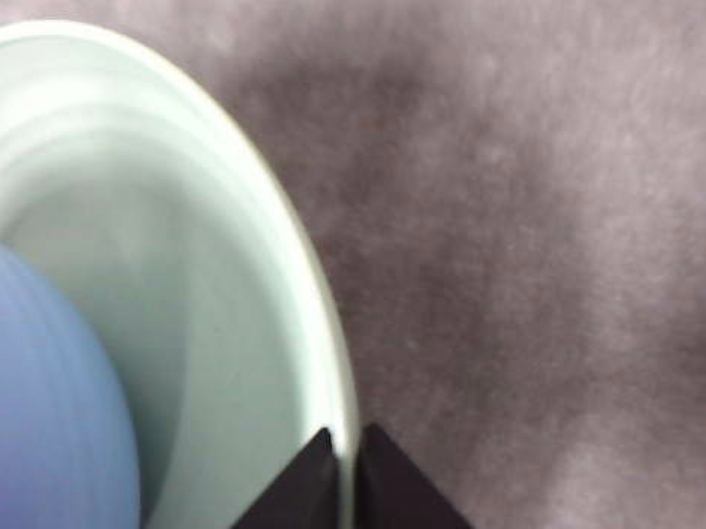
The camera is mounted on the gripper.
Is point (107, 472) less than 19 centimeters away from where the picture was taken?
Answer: Yes
